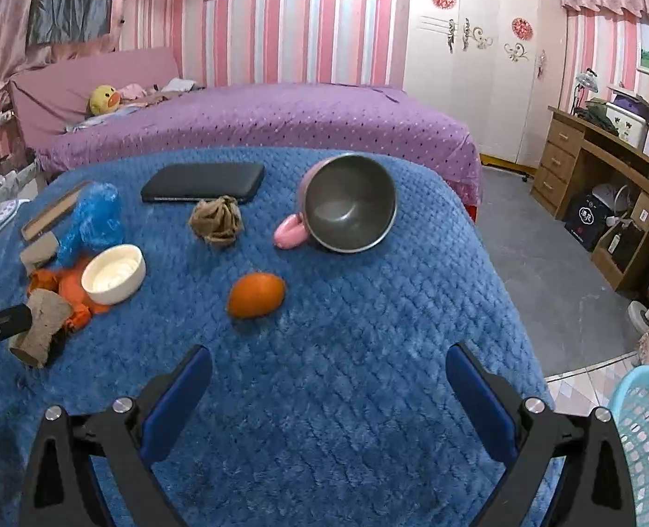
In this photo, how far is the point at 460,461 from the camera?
0.107 m

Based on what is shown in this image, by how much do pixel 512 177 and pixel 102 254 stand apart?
105.63 inches

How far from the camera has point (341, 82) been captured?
2.373m

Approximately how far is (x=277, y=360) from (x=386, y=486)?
3.67 inches

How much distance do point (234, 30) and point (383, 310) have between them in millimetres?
3088

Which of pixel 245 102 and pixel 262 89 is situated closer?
pixel 245 102

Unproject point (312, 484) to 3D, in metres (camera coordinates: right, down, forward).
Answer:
(-0.006, 0.103, 0.104)

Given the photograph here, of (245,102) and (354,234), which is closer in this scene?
(354,234)

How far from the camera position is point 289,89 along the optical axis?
58.80 inches

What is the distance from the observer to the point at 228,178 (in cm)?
31.4

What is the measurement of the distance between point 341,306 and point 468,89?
244.7 cm

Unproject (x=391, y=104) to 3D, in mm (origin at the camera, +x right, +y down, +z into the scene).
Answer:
(298, -709, 1113)

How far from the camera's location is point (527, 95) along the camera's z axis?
1710 millimetres

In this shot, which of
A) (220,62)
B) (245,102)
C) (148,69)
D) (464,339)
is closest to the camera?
(464,339)

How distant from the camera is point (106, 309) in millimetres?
174

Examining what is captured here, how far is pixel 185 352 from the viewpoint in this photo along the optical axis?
157 mm

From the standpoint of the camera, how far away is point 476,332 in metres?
0.173

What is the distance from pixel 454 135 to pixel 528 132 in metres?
1.920

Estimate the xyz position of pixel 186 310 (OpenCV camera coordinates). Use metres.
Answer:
(-0.097, 0.033, 0.183)

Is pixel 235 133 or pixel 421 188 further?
pixel 235 133

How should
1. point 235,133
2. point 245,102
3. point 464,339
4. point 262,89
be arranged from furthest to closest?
point 262,89, point 245,102, point 235,133, point 464,339

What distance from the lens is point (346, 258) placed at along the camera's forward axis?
22.6 centimetres

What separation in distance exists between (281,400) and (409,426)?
0.069 m
